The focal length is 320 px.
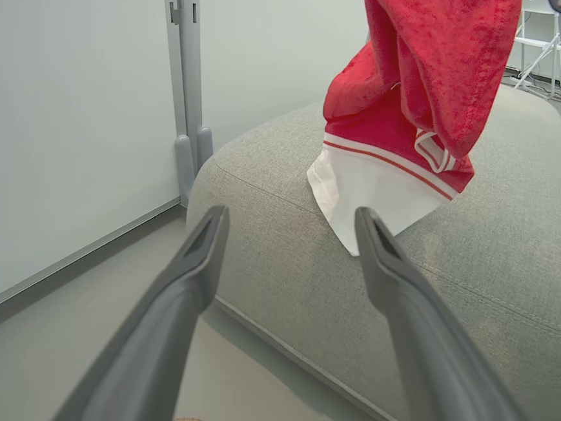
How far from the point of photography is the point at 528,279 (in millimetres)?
301

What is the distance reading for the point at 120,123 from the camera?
0.580 meters

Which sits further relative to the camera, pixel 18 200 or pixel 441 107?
pixel 18 200

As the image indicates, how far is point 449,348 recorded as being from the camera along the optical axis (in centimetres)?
6.3

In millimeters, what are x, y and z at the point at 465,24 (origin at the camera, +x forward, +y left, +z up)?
(174, -108, 108)

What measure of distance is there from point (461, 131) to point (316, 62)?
994 mm

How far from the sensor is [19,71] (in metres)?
0.416

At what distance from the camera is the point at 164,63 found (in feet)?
1.984

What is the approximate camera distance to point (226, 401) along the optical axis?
49.8 cm

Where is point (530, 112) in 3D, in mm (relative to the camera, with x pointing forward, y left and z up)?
(733, -612, 241)

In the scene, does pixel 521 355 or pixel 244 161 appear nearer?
pixel 521 355

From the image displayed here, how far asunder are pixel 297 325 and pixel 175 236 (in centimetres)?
46.7

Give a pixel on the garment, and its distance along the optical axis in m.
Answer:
(437, 74), 0.183 m

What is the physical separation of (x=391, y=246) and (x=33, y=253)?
651 millimetres

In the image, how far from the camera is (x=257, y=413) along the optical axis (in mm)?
490

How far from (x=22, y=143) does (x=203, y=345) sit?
1.441 ft

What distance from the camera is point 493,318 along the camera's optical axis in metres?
0.295

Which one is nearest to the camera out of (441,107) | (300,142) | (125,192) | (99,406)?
(99,406)

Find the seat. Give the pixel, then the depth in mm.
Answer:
(514, 268), 309 mm
